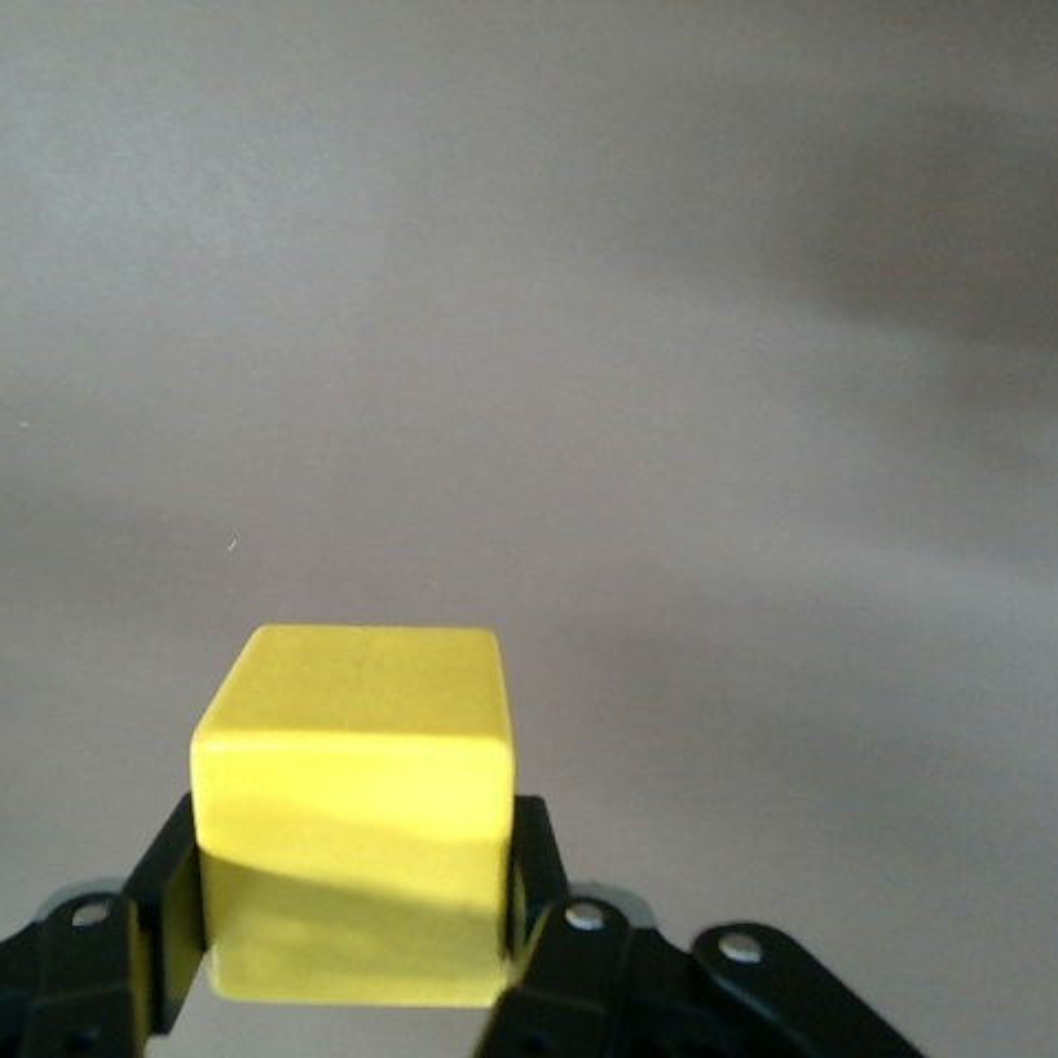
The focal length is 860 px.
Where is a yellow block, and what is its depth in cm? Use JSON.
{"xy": [353, 765], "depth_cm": 13.1}
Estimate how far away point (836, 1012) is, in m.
0.10
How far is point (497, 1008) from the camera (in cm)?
9.1
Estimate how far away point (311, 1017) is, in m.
0.51
